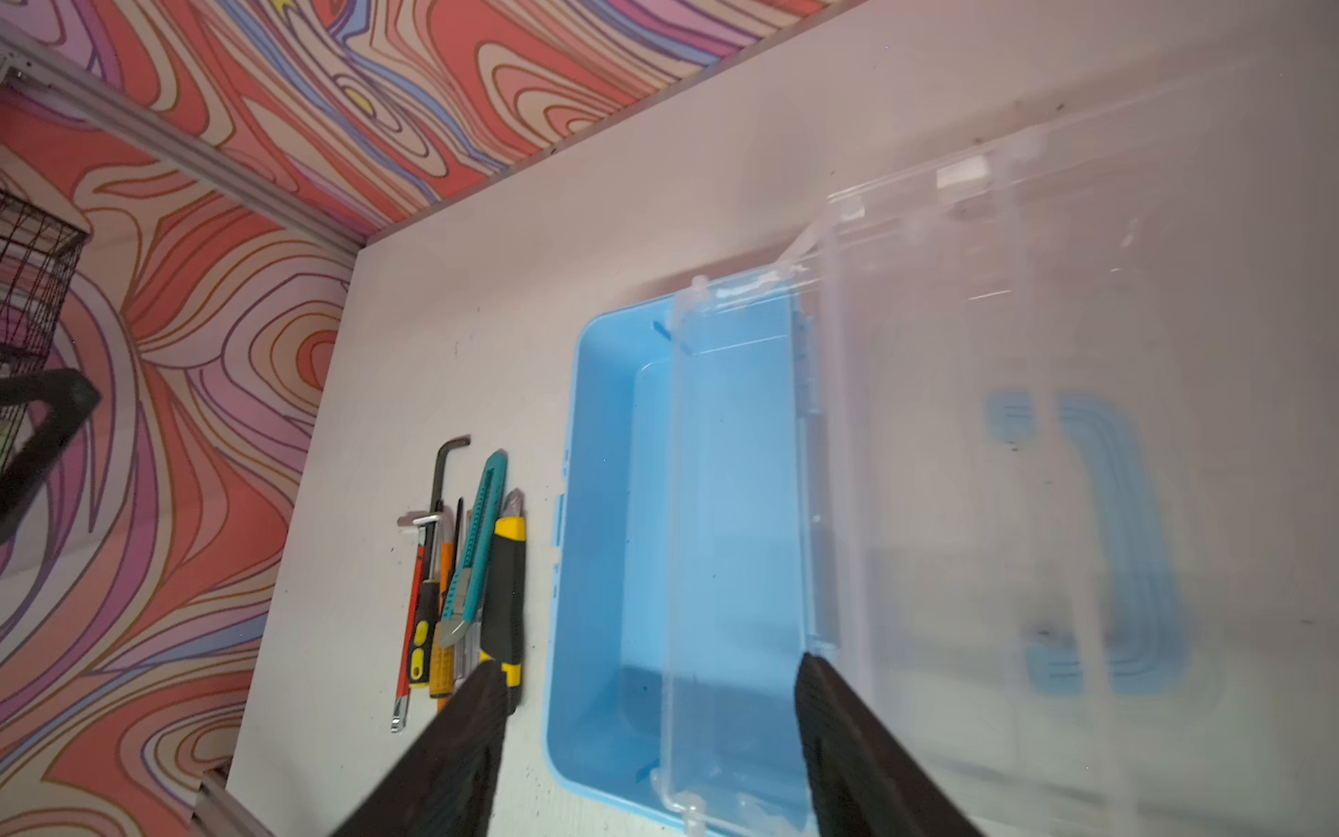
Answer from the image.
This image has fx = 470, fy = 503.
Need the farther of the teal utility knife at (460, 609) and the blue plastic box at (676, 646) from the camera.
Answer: The teal utility knife
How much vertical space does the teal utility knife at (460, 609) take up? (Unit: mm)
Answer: ~31 mm
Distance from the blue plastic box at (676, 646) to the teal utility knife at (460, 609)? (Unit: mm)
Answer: ~192 mm
